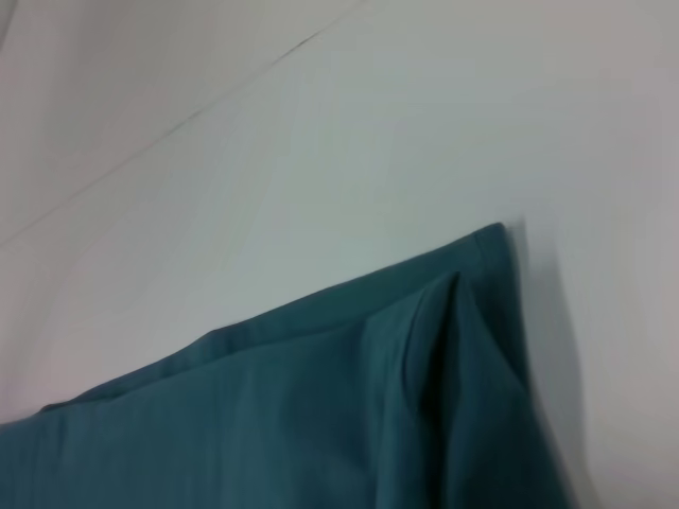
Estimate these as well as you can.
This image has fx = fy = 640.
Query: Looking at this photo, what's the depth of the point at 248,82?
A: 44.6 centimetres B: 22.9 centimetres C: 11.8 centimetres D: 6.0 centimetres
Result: A: 44.6 centimetres
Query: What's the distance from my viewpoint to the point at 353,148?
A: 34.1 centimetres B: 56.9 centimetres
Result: A: 34.1 centimetres
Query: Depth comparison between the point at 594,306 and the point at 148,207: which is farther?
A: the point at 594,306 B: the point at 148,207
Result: B: the point at 148,207
